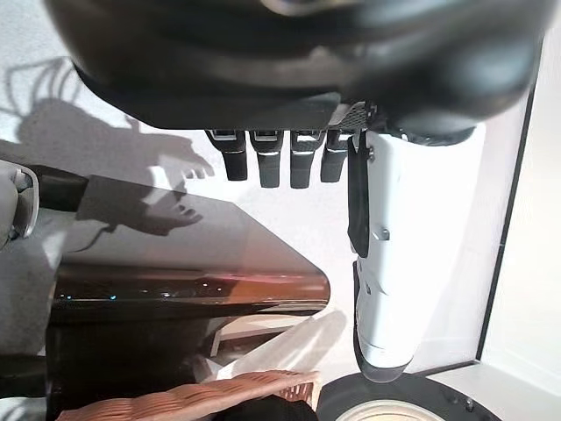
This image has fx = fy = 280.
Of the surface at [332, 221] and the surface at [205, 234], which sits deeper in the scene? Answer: The surface at [332, 221]
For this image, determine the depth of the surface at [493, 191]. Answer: 53.1 in
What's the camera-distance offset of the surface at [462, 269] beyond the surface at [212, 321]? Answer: 39.1 in
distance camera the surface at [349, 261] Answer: 34.3 in
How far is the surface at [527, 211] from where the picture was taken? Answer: 52.3 in
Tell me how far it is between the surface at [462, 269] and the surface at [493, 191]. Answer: 16.3 in
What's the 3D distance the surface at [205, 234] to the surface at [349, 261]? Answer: 23.4 in
